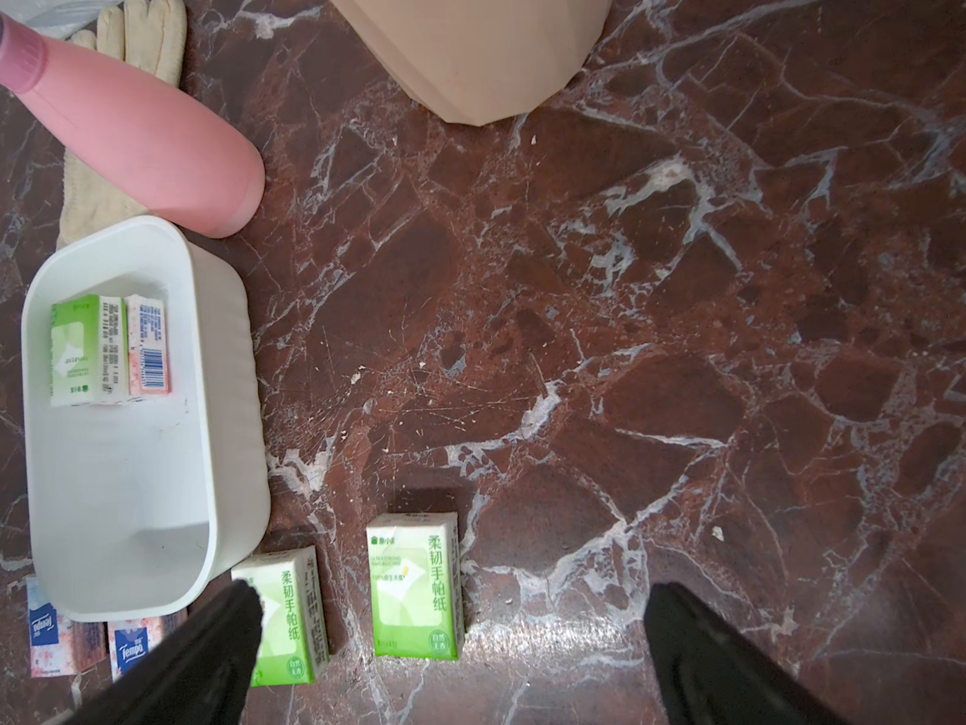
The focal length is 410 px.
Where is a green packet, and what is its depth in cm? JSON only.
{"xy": [415, 577], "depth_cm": 24.6}
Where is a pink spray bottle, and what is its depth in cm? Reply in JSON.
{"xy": [141, 132], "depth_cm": 25.3}
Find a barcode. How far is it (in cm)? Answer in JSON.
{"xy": [149, 356], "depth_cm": 32.4}
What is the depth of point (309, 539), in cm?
30.1
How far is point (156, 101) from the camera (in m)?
0.259
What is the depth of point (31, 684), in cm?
36.7
